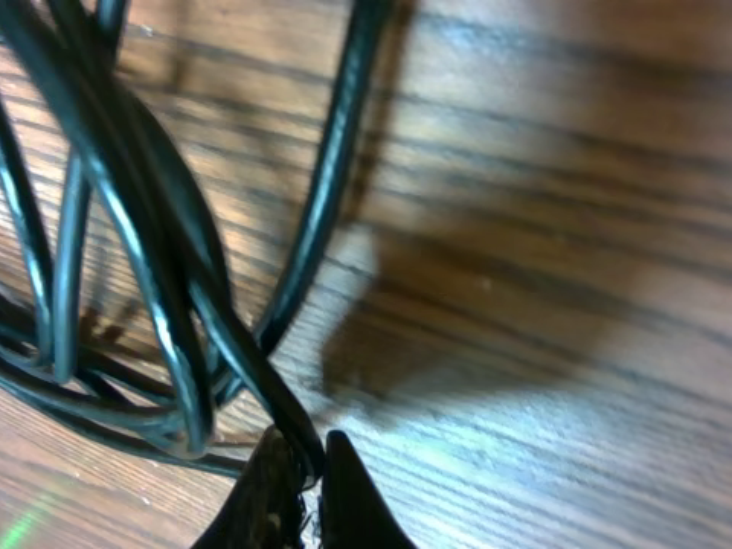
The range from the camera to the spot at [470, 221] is 8 centimeters.
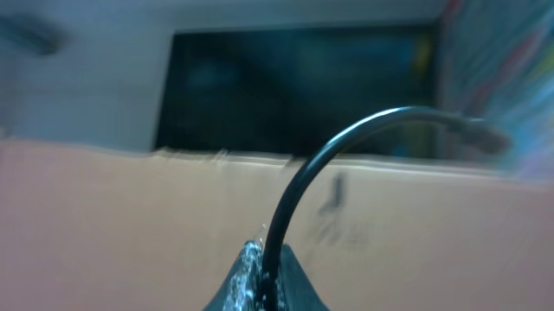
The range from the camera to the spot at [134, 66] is 266 centimeters.
